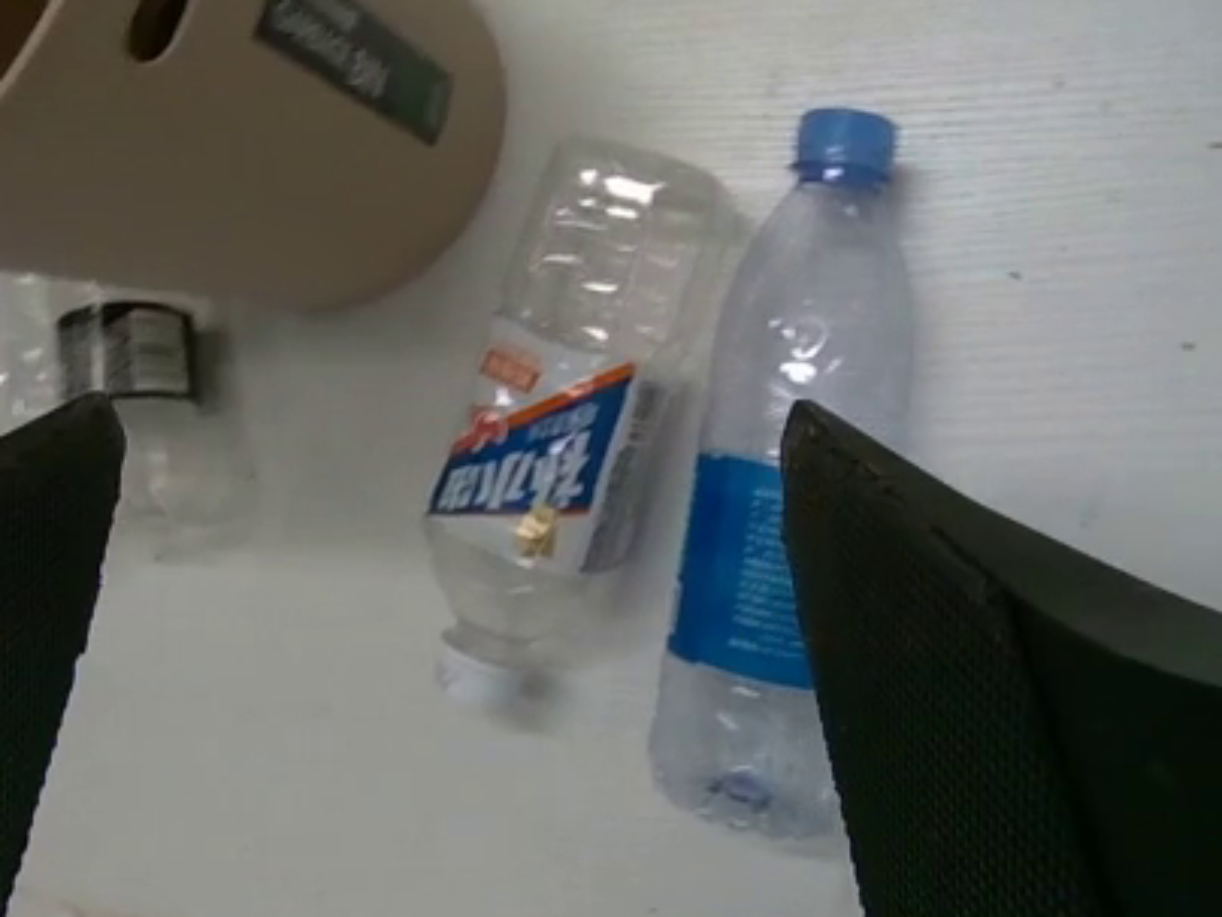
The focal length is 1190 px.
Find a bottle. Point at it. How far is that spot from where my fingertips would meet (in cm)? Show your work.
Where the fingertips would meet: pixel (446, 429), depth ≈ 14.9 cm
Bottle: pixel (612, 270), depth ≈ 43.3 cm
Ahead = object depth - fingertip depth = 43.3 - 14.9 = 28.4 cm
Right of the fingertips ≈ 4.8 cm
Down from the fingertips ≈ -2.6 cm
Straight-line distance = sqrt(ahead^2 + right^2 + down^2) = sqrt(28.4^2 + 4.8^2 + (-2.6)^2) = 28.9 cm
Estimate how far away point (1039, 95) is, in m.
0.40
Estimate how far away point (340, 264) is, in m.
0.43
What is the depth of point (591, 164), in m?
0.44
